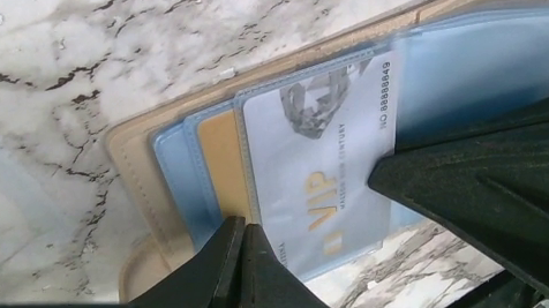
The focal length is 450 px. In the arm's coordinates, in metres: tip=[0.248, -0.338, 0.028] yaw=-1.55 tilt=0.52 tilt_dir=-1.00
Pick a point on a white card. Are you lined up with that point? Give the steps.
White card: pixel (320, 130)
Where the gripper would land: (226, 213)
Offset right in the picture ≈ 0.031 m
Offset up in the picture ≈ 0.029 m
Picture right, in the arm's axes = (cos(yaw), sin(yaw)) = (cos(-1.55), sin(-1.55)) = (0.021, -1.000)
Picture up, in the arm's axes = (-sin(yaw), cos(yaw)) = (1.000, 0.021)
Move = offset right * picture right + offset up * picture up = 0.031 * (0.021, -1.000) + 0.029 * (1.000, 0.021) = (0.030, -0.030) m
Target = tip + move = (0.248, -0.338) + (0.030, -0.030) = (0.278, -0.368) m
Distance to move = sqrt(0.030^2 + (-0.030)^2) = 0.042 m
Lined up (within 0.02 m)? 0.042 >= 0.02, so no
